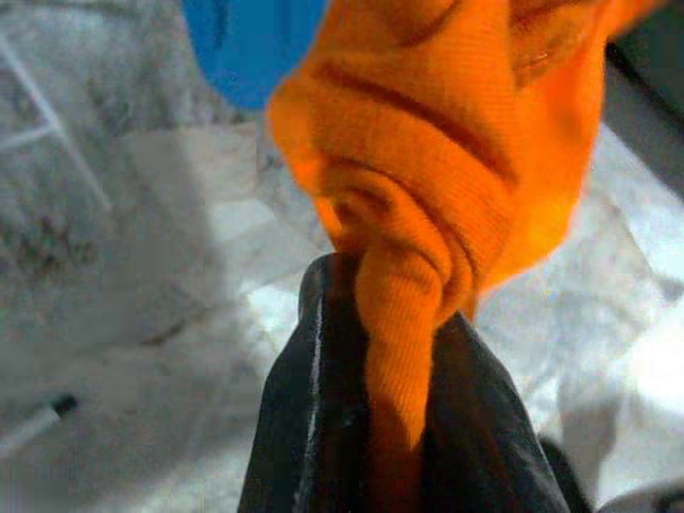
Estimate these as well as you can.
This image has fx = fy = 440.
**Question:** Depth reading at the spot at (146,86) (cm)?
**Answer:** From where the picture was taken, the spot at (146,86) is about 101.5 cm away.

**Question:** What's the camera's distance to the spot at (278,316) (cm)?
**Answer:** The depth at the spot at (278,316) is 79.3 cm.

**Question:** What's the range from the camera to the spot at (541,392) (cm)?
**Answer:** The spot at (541,392) is at a depth of 73.8 cm.

**Question:** Need depth of the spot at (434,136) from the camera. (in cm)
**Answer:** The image puts the spot at (434,136) at a depth of 5.7 cm.

